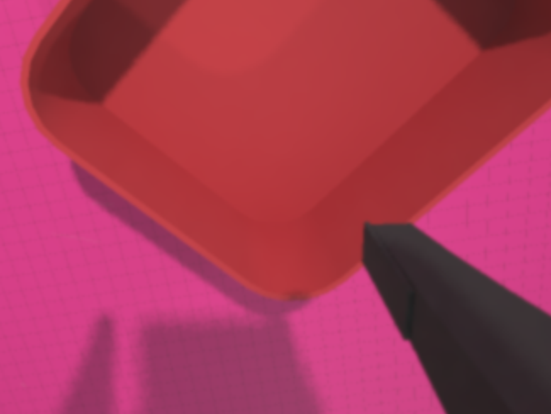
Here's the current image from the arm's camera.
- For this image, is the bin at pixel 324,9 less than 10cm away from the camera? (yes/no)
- no
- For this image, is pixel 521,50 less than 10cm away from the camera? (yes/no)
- no
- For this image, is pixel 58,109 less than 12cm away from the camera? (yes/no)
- no
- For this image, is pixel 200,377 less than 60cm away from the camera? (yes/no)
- yes
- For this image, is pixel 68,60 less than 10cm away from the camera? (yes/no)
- no
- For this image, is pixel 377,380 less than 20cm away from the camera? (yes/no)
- no
